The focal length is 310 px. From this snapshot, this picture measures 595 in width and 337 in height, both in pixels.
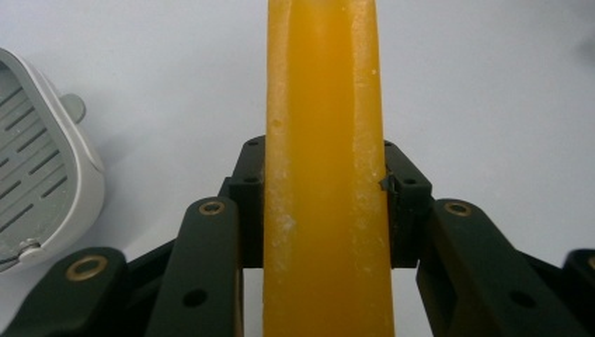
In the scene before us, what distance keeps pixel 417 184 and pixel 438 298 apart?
28mm

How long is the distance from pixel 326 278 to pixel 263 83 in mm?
192

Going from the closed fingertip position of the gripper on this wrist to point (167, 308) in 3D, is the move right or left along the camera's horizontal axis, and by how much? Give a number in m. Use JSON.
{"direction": "left", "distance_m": 0.026}

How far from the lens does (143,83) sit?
9.14 inches

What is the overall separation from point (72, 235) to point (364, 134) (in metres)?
0.16

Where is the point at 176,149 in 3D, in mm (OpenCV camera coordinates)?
(-87, -14, 218)

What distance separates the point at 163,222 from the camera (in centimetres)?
20.1

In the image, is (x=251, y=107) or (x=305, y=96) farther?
(x=251, y=107)

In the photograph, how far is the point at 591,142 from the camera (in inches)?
9.65

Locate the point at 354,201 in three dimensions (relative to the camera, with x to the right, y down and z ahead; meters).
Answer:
(0.015, 0.008, 0.079)

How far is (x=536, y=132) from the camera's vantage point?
244 mm

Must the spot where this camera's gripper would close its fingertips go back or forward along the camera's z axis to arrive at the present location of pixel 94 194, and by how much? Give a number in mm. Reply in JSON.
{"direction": "forward", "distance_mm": 59}

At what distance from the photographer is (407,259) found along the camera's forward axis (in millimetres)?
85

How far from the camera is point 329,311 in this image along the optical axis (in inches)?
2.88

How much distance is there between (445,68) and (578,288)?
0.23m

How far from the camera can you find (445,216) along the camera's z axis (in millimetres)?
72

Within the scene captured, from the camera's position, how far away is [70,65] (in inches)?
9.13

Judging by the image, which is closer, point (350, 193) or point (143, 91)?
point (350, 193)

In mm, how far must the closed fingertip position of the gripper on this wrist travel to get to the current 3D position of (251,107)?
137

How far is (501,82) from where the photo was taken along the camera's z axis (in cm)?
25.6

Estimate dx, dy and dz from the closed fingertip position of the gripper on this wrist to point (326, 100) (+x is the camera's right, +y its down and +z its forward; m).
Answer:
(0.003, -0.014, -0.023)

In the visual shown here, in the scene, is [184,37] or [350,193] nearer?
[350,193]

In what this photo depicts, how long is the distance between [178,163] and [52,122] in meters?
0.07

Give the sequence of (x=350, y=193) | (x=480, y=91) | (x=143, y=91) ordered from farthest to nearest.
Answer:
(x=480, y=91), (x=143, y=91), (x=350, y=193)

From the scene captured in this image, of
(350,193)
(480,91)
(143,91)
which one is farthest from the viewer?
(480,91)

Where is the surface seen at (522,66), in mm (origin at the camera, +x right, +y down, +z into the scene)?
(196, -89, 263)

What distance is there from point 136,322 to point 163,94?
7.96 inches
